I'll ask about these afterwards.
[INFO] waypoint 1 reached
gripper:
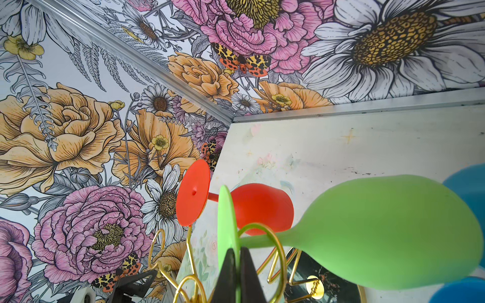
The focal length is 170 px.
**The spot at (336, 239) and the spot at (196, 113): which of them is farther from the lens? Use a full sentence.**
Measured from the camera, the farther of the spot at (336, 239) and the spot at (196, 113) is the spot at (196, 113).

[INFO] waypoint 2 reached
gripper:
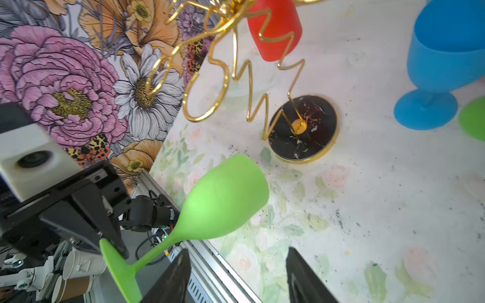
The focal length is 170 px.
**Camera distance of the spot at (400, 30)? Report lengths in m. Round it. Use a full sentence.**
The camera is separated from the spot at (400, 30) by 0.35 m.

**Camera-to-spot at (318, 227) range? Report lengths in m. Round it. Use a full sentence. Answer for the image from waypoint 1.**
Seen from the camera, the spot at (318, 227) lies at a depth of 0.12 m.

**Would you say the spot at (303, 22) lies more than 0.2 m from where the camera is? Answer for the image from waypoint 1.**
yes

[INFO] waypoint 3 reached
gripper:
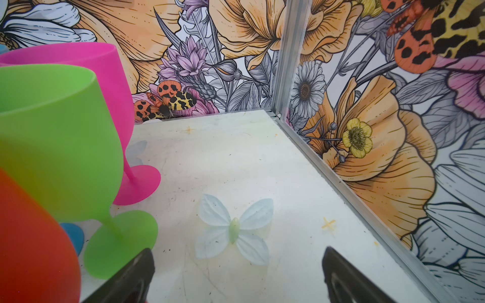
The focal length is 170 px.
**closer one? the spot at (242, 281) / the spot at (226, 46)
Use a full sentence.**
Out of the spot at (242, 281) and the spot at (226, 46), closest to the camera is the spot at (242, 281).

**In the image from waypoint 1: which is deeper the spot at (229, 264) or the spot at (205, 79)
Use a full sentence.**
Between the spot at (229, 264) and the spot at (205, 79), the object deeper in the scene is the spot at (205, 79).

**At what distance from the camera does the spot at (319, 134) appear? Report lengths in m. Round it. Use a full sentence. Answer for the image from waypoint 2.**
The spot at (319, 134) has a depth from the camera of 0.36 m.

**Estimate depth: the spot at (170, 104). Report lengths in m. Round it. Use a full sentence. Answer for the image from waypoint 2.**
The image puts the spot at (170, 104) at a depth of 0.76 m.

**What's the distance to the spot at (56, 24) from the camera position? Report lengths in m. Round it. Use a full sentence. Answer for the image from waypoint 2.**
The distance between the lens and the spot at (56, 24) is 0.47 m.

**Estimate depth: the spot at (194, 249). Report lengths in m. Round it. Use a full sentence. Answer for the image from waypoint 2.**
The image puts the spot at (194, 249) at a depth of 0.48 m.

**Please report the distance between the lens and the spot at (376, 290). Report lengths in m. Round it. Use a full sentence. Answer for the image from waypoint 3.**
The camera sees the spot at (376, 290) at a depth of 0.06 m.

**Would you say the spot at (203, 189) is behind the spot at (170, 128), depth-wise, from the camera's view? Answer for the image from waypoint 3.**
no

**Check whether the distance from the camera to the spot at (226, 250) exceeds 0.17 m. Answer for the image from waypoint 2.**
yes

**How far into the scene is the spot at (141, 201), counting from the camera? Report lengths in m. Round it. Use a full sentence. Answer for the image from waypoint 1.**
The depth at the spot at (141, 201) is 0.68 m.

